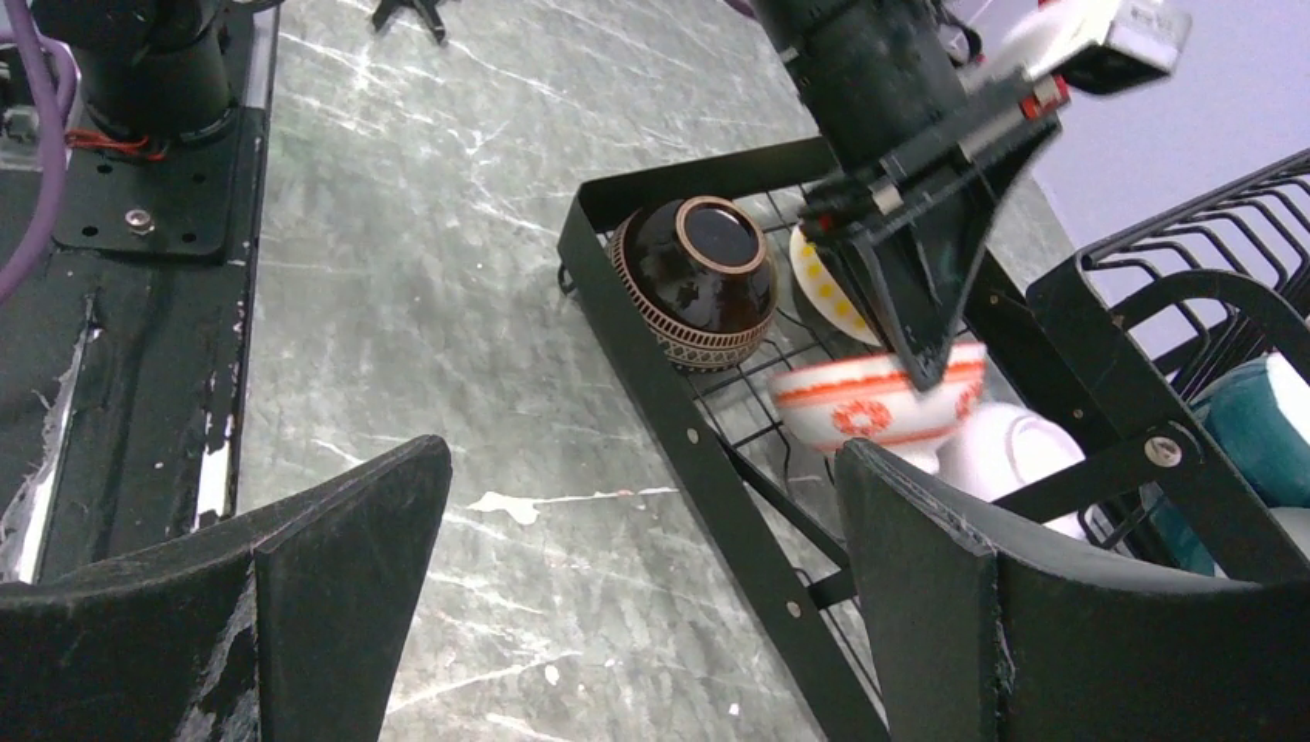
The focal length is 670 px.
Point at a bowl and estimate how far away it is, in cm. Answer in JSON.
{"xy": [689, 248], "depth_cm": 35.7}
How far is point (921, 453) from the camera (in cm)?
32.6
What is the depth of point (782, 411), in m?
0.340
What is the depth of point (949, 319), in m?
0.296
